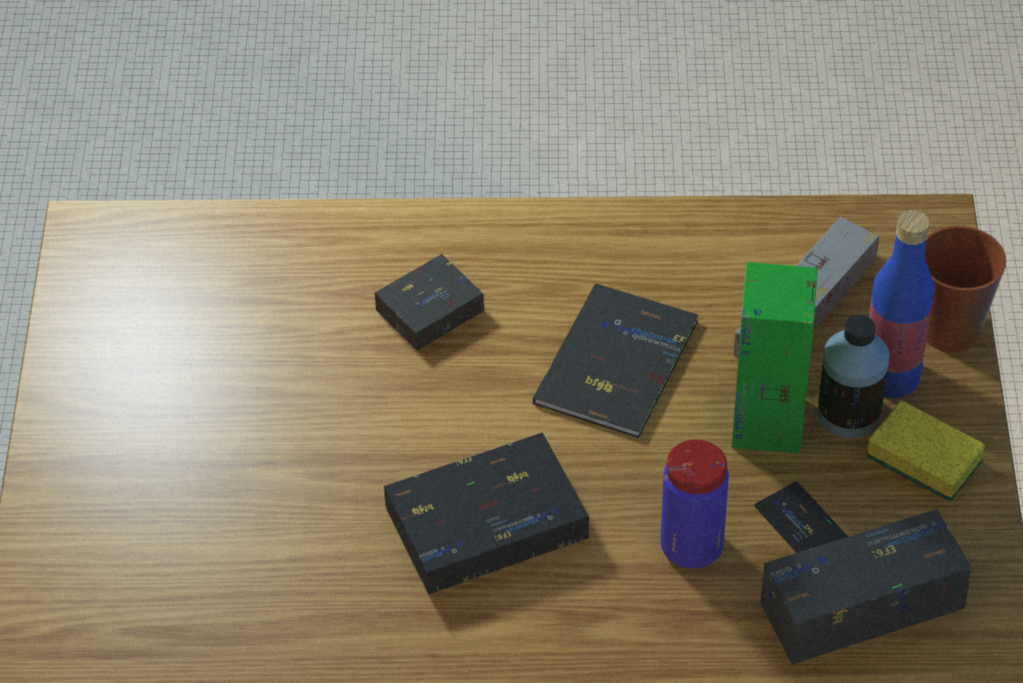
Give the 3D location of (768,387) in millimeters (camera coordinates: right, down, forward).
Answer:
(251, 45, 2602)

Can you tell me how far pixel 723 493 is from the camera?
251.0 cm

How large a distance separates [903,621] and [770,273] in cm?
35.5

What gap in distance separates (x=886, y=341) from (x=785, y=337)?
16.3 cm

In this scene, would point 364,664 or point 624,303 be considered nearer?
point 364,664

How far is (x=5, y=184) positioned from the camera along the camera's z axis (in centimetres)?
410.4

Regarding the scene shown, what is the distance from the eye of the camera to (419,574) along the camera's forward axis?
2580 mm

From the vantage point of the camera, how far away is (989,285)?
267.0 cm

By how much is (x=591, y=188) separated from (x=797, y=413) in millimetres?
1493

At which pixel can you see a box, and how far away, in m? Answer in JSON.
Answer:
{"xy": [774, 357], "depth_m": 2.567}

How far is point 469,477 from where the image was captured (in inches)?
102.98

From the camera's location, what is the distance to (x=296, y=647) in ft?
8.307

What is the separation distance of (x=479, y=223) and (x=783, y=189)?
4.173 feet

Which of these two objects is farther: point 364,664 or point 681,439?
point 681,439

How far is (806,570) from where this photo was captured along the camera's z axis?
2498 mm

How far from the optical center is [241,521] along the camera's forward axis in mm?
2631

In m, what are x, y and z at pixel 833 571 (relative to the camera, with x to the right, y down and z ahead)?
(0.302, 0.216, 2.497)

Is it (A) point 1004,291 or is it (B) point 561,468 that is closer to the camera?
(B) point 561,468
